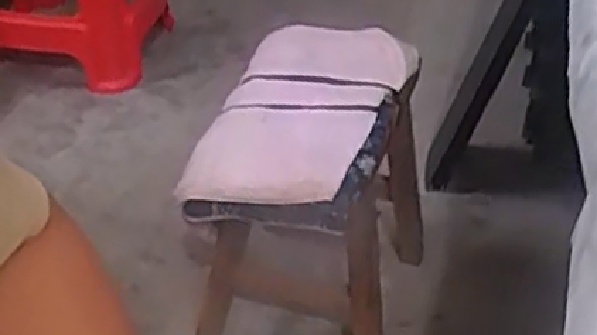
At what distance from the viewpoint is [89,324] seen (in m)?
0.308

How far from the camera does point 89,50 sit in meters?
1.583

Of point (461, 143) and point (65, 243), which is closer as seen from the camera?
point (65, 243)

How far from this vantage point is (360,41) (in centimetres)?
112.2

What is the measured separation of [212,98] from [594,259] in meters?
1.074

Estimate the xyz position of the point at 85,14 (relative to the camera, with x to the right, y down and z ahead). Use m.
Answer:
(-0.401, -0.288, 1.587)

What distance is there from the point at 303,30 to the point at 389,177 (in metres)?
0.244

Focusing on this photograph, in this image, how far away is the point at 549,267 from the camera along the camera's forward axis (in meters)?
1.255

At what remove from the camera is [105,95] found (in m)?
1.625

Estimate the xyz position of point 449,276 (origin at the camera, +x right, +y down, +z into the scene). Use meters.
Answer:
(0.220, 0.160, 1.269)

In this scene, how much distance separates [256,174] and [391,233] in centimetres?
41.2

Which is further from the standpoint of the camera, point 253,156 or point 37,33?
point 37,33

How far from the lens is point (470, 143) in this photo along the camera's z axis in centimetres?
159.4

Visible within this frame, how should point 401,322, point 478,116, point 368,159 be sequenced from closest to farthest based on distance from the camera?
point 368,159 < point 401,322 < point 478,116

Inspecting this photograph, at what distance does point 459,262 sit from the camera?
50.51 inches

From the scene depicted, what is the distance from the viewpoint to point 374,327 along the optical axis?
1040 mm

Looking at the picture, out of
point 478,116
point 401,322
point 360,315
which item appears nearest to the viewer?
point 360,315

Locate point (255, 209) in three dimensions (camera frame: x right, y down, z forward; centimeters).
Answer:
(-4.6, 4.5, 91.3)

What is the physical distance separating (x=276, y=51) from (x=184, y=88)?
522mm

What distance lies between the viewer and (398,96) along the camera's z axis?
105.9 centimetres

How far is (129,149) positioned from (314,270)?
1.719ft

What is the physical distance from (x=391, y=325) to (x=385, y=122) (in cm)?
32.7

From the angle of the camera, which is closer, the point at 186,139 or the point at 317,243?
the point at 317,243
